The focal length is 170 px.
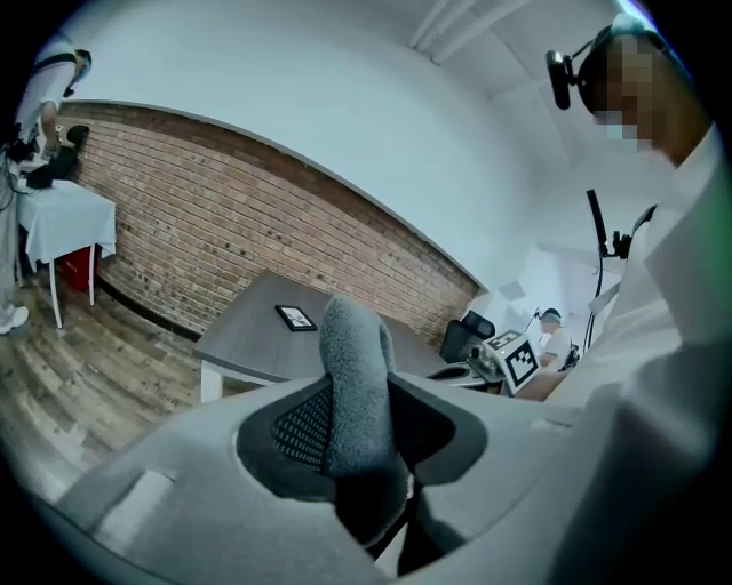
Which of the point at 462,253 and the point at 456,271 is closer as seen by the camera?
the point at 462,253

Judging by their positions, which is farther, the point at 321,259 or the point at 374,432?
the point at 321,259

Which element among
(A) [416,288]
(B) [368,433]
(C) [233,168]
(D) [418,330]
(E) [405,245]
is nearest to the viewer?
(B) [368,433]

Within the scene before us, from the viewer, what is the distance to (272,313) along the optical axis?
2.067 ft

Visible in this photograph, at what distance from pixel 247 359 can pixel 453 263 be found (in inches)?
67.56

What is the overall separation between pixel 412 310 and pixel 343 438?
1.567 meters

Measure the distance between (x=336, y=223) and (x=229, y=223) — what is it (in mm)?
698

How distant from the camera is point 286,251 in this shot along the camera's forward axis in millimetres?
1060

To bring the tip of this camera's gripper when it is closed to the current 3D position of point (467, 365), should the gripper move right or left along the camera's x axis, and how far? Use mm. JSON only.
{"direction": "right", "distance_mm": 161}

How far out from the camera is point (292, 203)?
3.203 ft

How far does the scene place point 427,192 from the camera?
1.094 meters

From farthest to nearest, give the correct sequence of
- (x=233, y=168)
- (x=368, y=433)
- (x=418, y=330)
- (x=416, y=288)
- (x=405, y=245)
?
(x=418, y=330) > (x=416, y=288) > (x=405, y=245) > (x=233, y=168) > (x=368, y=433)

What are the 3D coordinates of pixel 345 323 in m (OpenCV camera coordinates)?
(-0.011, 0.021, 0.104)

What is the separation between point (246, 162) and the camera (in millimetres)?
795

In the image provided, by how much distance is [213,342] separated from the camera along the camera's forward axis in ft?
1.114

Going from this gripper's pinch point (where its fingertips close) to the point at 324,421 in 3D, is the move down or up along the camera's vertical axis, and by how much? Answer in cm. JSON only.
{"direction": "down", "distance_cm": 2.2}

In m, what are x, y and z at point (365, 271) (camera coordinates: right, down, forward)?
(0.008, -0.140, 1.288)

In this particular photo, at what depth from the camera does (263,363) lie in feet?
1.264

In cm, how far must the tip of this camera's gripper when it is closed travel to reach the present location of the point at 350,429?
4.1

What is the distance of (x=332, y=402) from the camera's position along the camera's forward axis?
92 mm

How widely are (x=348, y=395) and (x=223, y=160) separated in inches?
54.29

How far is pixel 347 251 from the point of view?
1.195m

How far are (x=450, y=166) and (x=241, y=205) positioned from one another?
4.880 ft

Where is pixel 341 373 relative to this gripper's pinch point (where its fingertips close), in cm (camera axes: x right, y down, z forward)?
(-2.1, -0.4, -1.5)

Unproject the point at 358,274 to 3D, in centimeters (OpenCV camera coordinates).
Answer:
(-4.3, -11.3, 128.0)

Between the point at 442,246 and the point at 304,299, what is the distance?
1094mm

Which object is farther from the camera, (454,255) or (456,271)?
(456,271)
